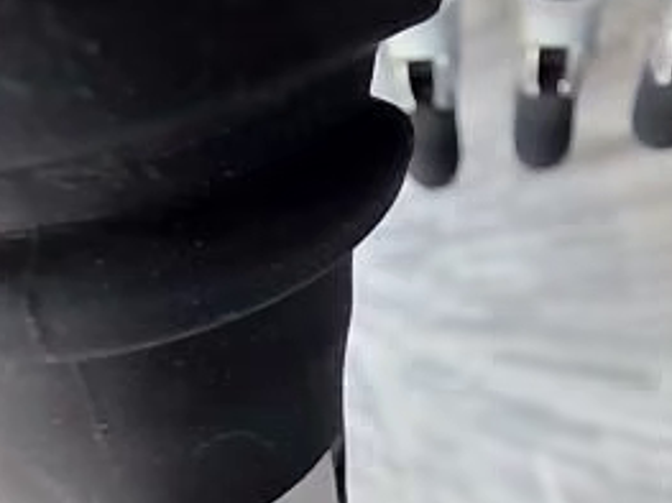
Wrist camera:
Is it the spot at 47,371 or the spot at 665,246 that's farther from the camera?
A) the spot at 665,246
B) the spot at 47,371
A)
Is it the spot at 573,195 or the spot at 251,402 that's farther from the camera?
A) the spot at 251,402
B) the spot at 573,195
B)
Is it the spot at 663,126 or the spot at 244,154 that's farther from the camera?
A) the spot at 663,126
B) the spot at 244,154
A)
Guess how far the spot at 172,448 is from the lens.
A) 3.5 cm
B) 5.0 cm
C) 7.2 cm
C)
how far the spot at 251,402 from the spot at 244,154
A) 5.4 cm
B) 11.4 cm
C) 2.5 cm
C)
What's the distance between the spot at 665,246 and the spot at 663,126?
A) 36.9 cm
B) 74.7 cm
B)
What's the distance between the spot at 573,195 and the spot at 47,371?
A) 227.9 cm
B) 104.1 cm
B)
